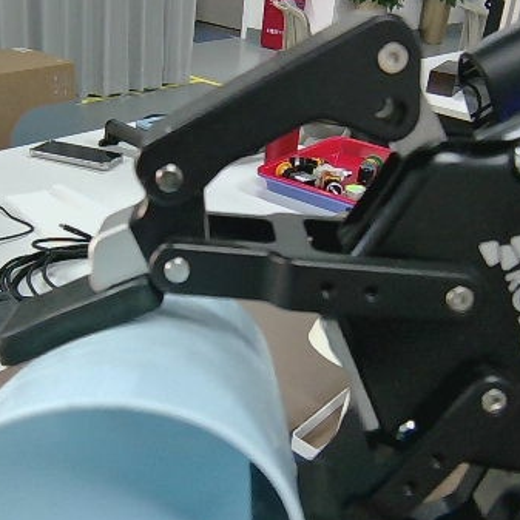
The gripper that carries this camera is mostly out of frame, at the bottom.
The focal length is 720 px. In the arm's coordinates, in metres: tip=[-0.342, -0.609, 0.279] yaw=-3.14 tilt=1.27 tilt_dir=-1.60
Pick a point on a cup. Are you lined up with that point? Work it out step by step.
Cup: pixel (104, 476)
Going straight down, the gripper lands at: (301, 503)
Gap right in the picture ≈ -0.047 m
Gap up in the picture ≈ 0.015 m
Picture right, in the arm's axes = (cos(yaw), sin(yaw)) = (cos(-3.14), sin(-3.14)) = (-1.000, -0.002)
Picture up, in the arm's axes = (-sin(yaw), cos(yaw)) = (0.002, -1.000)
Move = gap right * picture right + gap up * picture up = -0.047 * (-1.000, -0.002) + 0.015 * (0.002, -1.000) = (0.047, -0.015) m
Target = tip + move = (-0.342, -0.609) + (0.047, -0.015) = (-0.295, -0.624) m
Distance to move = sqrt(0.047^2 + (-0.015)^2) = 0.049 m
Lined up (within 0.02 m)? 0.049 >= 0.02, so no
